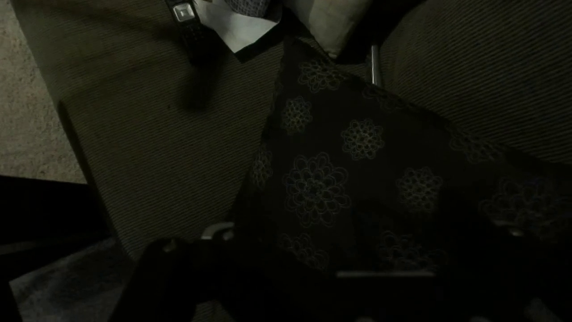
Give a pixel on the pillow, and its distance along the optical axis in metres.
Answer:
[357, 165], 0.411 metres

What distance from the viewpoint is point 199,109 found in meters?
0.63

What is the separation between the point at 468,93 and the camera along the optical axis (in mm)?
445

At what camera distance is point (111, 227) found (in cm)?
60.0

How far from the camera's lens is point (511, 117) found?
0.39 metres

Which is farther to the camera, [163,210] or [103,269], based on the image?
[103,269]

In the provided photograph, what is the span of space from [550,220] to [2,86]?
136.7 centimetres

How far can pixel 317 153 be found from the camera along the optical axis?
0.43 meters

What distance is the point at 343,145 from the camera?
0.42 m

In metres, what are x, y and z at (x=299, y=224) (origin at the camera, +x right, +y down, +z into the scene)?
(0.015, 0.084, 0.446)

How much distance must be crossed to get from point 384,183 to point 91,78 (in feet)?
1.84

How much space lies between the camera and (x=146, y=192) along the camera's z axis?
58.7cm

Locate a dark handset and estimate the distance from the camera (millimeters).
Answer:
(190,31), 638 millimeters

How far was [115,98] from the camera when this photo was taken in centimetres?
61.0

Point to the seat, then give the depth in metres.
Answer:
(157, 147), 0.602 metres

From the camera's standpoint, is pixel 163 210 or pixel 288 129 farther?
pixel 163 210

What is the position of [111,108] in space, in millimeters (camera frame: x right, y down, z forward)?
(-326, -100, 606)

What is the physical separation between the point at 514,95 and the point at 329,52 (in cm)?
34.6

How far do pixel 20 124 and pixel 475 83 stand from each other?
3.991ft
